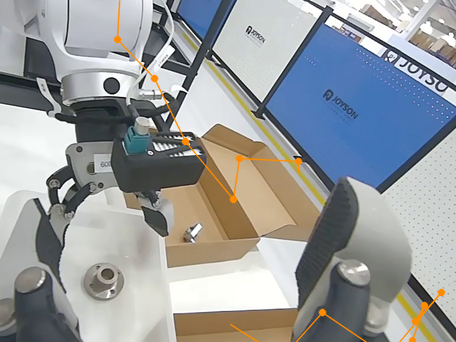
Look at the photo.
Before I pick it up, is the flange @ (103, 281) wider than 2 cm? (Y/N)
Y
